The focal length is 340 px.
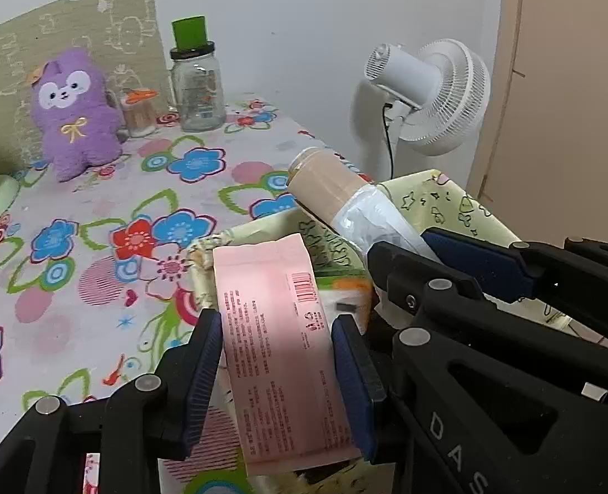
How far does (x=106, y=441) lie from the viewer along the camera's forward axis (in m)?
0.054

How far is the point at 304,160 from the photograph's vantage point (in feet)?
0.502

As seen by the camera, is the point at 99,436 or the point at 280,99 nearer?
the point at 99,436

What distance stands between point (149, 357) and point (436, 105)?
0.697 m

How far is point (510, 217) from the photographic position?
1.137m

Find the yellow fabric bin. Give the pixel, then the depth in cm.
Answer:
[465, 199], 22.3 cm

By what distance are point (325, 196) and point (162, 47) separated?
56.4cm

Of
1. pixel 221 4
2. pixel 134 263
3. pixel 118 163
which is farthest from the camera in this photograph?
pixel 221 4

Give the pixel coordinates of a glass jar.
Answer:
[198, 93]

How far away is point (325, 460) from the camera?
98 mm

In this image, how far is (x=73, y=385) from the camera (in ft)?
0.708

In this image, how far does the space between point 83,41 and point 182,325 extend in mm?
528

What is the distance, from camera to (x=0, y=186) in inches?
15.82

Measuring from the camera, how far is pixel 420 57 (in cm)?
68.0

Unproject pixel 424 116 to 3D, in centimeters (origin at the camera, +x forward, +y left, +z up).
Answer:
(68.2, -26.9, 28.1)

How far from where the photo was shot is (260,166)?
1.430ft

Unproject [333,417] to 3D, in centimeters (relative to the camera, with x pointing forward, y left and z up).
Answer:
(10.5, -1.1, -5.7)

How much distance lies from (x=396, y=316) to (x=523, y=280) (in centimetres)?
5.3

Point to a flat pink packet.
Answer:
[282, 344]

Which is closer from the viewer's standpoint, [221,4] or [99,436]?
[99,436]
